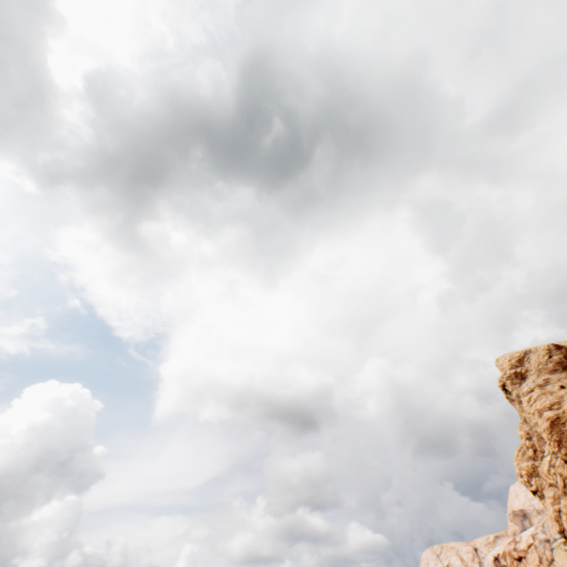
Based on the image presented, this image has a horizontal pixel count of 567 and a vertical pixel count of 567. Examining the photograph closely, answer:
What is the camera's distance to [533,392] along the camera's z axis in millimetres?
30681

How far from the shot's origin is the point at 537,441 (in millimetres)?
27769

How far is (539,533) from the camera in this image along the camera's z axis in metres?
75.2

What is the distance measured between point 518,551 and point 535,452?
8070cm

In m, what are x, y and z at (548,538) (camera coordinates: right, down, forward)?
(66.27, 63.19, 72.58)

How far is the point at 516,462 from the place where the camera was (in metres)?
29.8

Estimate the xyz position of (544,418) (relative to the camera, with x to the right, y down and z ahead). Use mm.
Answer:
(21852, 11241, 24428)

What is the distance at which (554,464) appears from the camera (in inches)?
998

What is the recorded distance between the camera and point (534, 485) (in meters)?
27.4

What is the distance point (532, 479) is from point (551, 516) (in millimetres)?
3405

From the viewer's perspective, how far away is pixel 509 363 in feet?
122

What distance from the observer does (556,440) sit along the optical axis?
76.8 ft

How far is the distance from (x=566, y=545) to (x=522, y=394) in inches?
2172

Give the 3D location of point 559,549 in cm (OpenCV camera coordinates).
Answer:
(5765, 5488, 6047)

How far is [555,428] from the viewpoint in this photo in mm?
23652

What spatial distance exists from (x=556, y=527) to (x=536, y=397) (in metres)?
10.6
